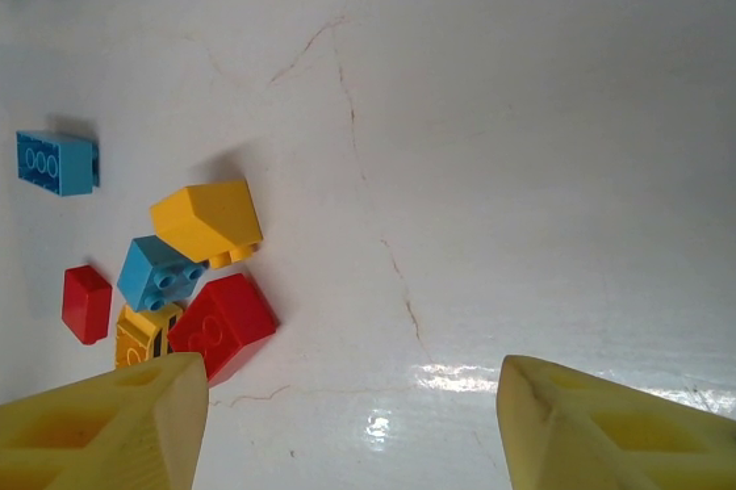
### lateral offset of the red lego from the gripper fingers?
0.052 meters left

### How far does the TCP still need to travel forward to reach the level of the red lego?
around 0.098 meters

